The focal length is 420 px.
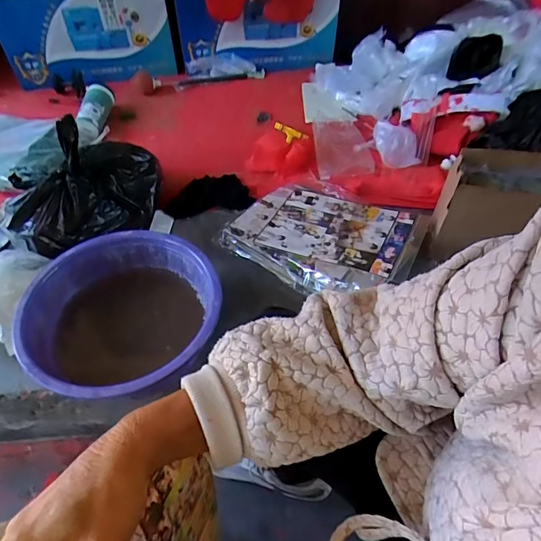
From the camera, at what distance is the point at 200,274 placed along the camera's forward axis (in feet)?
2.224

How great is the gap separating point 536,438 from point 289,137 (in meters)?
0.945

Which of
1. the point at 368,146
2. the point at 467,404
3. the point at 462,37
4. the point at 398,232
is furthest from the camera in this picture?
the point at 462,37

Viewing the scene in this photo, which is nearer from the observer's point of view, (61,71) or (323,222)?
(323,222)

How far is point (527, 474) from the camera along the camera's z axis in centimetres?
17.9

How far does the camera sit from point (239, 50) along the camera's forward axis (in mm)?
1205

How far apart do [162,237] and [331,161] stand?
1.460ft

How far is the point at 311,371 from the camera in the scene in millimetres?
283

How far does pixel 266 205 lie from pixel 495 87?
0.725m

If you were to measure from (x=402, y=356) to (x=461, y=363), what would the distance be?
3.5 cm

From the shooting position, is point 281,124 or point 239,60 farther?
point 239,60

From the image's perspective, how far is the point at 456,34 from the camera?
1.309 metres

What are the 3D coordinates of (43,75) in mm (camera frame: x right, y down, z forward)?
(-643, -551, 1194)

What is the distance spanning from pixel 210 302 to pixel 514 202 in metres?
0.535

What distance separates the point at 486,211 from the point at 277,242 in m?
0.363

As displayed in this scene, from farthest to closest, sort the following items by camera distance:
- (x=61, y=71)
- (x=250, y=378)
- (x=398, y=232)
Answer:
(x=61, y=71)
(x=398, y=232)
(x=250, y=378)

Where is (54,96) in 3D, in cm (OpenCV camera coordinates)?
(-59.9, -48.2, 116.9)

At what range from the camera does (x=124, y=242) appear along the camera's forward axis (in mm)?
705

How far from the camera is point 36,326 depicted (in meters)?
0.618

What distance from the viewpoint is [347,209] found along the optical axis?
0.819 meters

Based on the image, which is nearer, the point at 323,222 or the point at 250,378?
the point at 250,378

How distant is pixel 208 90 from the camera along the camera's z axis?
3.929 feet

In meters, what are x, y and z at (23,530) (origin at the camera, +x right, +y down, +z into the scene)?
(-0.133, 0.140, 0.228)
